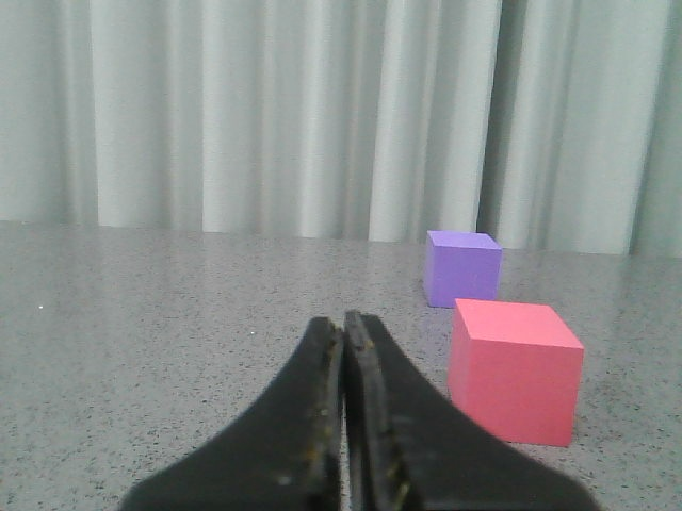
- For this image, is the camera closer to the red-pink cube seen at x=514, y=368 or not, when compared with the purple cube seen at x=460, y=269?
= Yes
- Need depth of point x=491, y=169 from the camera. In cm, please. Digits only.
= 71.8
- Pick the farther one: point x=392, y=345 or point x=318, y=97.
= point x=318, y=97
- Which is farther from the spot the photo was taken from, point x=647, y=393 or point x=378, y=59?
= point x=378, y=59
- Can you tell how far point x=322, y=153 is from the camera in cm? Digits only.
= 70.1
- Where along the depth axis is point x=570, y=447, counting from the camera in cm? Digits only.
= 29.4
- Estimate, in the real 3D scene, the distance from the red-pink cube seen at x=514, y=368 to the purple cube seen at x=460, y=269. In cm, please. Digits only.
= 19.8
